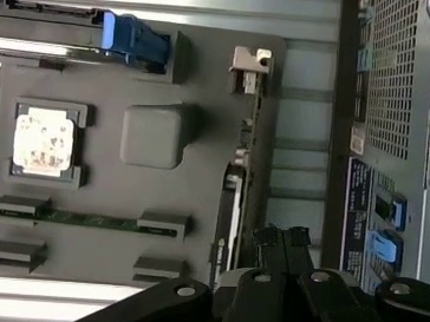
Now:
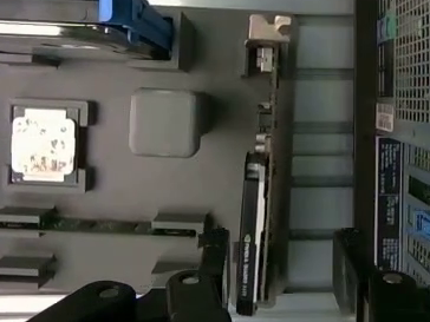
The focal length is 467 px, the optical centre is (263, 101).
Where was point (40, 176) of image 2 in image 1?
[39, 170]
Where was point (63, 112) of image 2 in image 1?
[63, 113]
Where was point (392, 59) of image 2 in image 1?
[367, 89]
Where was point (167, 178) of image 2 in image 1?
[154, 180]
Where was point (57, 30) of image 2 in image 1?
[64, 50]
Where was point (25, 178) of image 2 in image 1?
[24, 171]
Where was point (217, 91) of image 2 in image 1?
[206, 104]
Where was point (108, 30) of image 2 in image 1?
[108, 53]
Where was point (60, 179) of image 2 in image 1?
[57, 174]
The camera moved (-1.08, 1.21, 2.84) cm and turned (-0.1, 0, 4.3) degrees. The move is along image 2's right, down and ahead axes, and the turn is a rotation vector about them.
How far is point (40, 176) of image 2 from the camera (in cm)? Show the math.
Match in image 1: (39, 170)
Lens distortion: small
Corrected for the turn = (39, 170) rotated by (0.1, 0, -4.3) degrees = (45, 186)
Shift in y = 186 − 176 = 10 px
Pixels from centre = 186 − 101 = 85 px
Depth = (focal length × move down − pixels from centre × move ahead) / shift = (467 × 1.21 − 85 × 2.84) / 10 = (565.07 − 241.4) / 10 = 323.67 / 10 = 32.4 cm
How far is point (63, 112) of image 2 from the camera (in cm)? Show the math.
Match in image 1: (63, 113)
Lens distortion: small
Corrected for the turn = (63, 113) rotated by (0.1, 0, -4.3) degrees = (64, 127)
Shift in y = 127 − 112 = 15 px
Pixels from centre = 127 − 101 = 26 px
Depth = (focal length × move down − pixels from centre × move ahead) / shift = (467 × 1.21 − 26 × 2.84) / 15 = (565.07 − 73.84) / 15 = 491.23 / 15 = 32.7 cm
